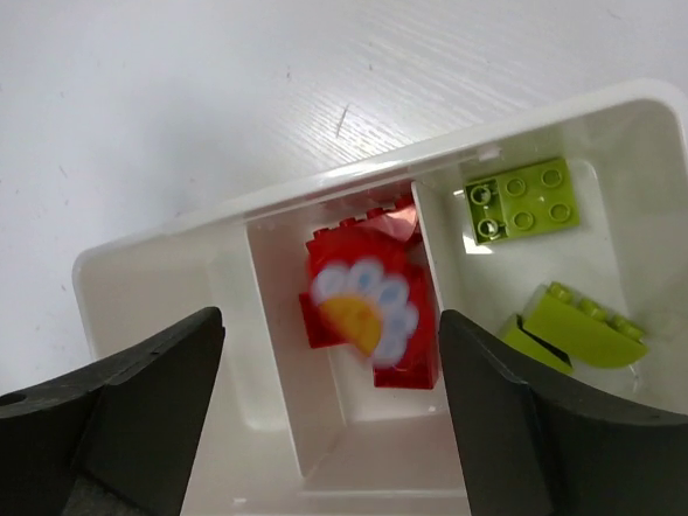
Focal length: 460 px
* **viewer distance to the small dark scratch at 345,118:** 26.8 cm
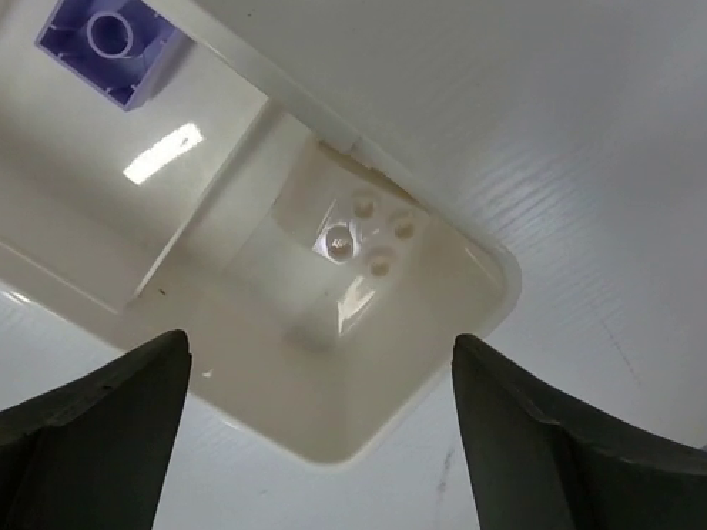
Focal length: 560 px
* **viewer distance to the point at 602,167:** 21.6 cm
